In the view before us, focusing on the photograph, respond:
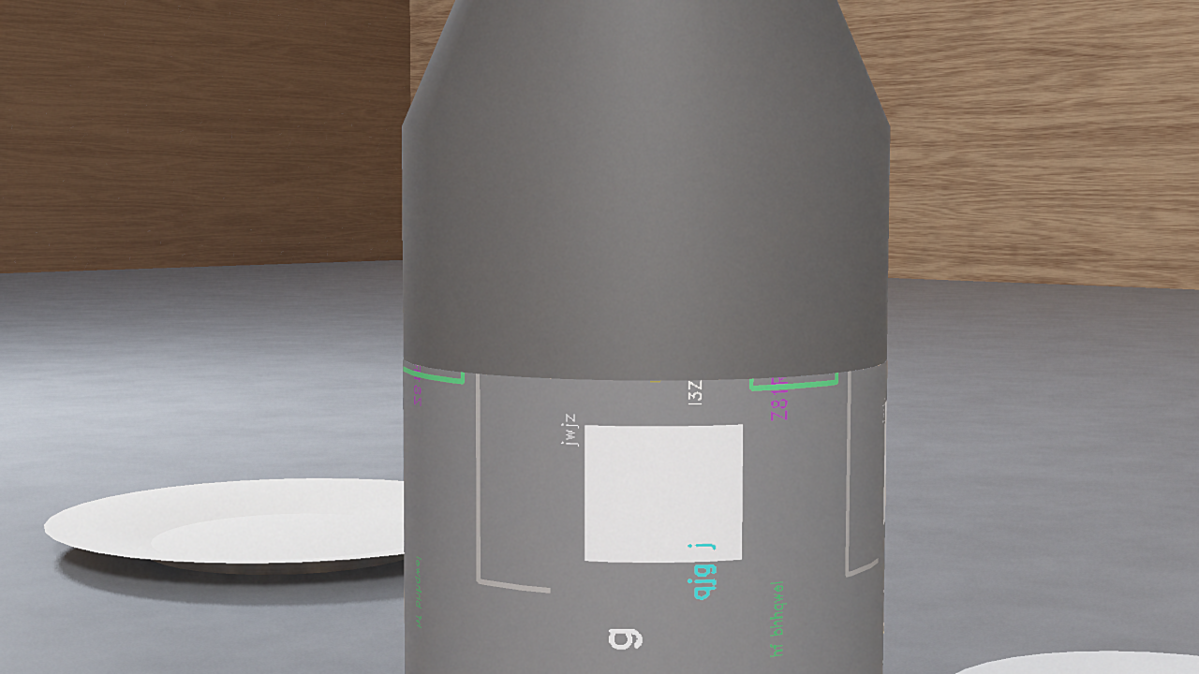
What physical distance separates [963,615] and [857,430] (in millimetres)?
515

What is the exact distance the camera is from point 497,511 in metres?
0.255

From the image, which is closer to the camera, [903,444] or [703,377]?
[703,377]

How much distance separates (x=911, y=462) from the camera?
1.185 metres

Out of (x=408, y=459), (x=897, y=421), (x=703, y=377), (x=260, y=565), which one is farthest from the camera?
(x=897, y=421)

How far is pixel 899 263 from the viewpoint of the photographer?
12.575 feet

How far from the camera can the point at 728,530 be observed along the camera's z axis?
0.251 metres

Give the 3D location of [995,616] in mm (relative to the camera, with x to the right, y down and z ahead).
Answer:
(166, 117, 753)

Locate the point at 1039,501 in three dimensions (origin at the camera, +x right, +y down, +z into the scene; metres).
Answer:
(0.253, 0.095, 1.037)

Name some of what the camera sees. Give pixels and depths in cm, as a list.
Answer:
- plate (246, 525): 93.4 cm

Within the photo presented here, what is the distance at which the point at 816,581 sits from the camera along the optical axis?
25.8 cm

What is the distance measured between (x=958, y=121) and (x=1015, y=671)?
320.9 centimetres

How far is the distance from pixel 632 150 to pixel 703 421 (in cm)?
3.9

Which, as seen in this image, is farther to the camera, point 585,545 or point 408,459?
point 408,459

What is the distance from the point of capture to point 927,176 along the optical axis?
12.383ft

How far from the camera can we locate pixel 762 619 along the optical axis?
0.832 ft

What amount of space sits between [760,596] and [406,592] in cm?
5.9

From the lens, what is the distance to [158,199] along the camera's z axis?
4266mm
